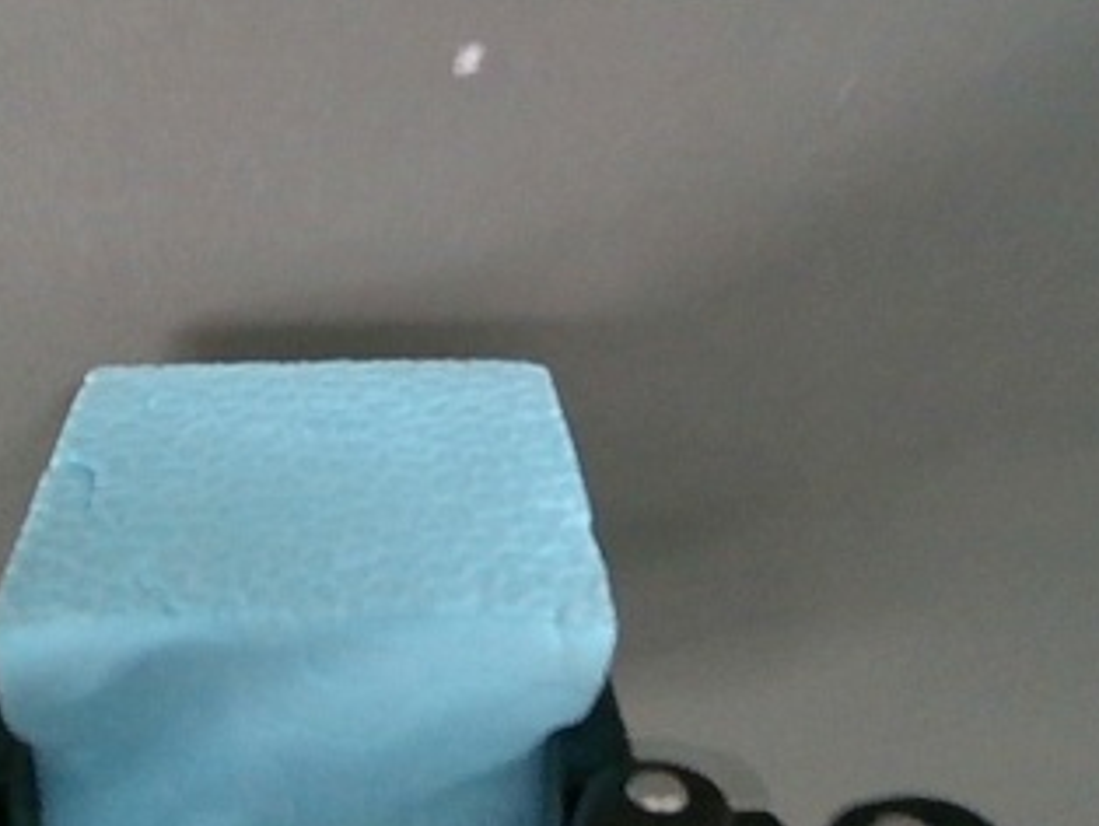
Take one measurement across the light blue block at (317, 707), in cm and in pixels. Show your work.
Physical size ≈ 5.5 cm
Edges: (5, 707), (586, 707)
Size in pixels = 586 - 5 = 581 px
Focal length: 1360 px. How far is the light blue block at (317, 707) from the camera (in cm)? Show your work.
Distance = focal length * physical size / size in pixels = 1360 * 5.5 / 581 = 12.9 cm
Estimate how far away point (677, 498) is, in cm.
20.2
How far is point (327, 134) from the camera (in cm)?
18.3
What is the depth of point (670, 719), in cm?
21.3
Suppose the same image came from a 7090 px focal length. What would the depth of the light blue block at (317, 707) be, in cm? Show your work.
Distance = focal length * physical size / size in pixels = 7090 * 5.5 / 581 = 67.1 cm
